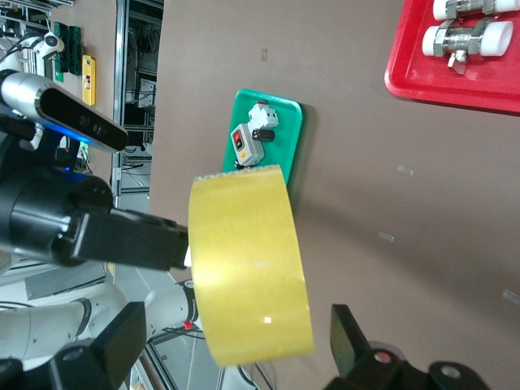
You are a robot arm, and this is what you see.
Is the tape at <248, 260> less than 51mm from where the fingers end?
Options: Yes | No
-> Yes
